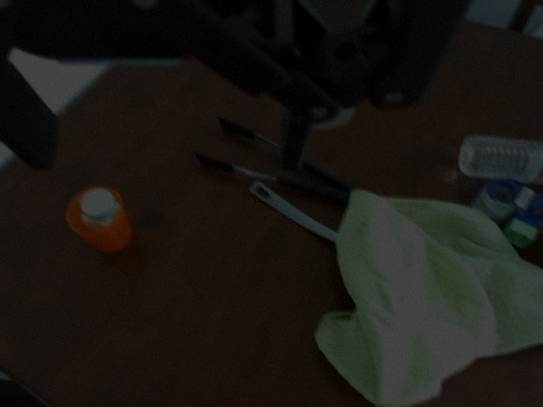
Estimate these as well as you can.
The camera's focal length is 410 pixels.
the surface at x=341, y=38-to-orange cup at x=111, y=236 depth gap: 455 mm
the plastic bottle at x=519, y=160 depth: 615 mm
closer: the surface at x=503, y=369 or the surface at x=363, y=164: The surface at x=503, y=369
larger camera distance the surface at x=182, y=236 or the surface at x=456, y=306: The surface at x=182, y=236
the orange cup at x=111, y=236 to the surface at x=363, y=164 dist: 421 mm
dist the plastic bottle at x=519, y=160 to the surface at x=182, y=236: 504 mm
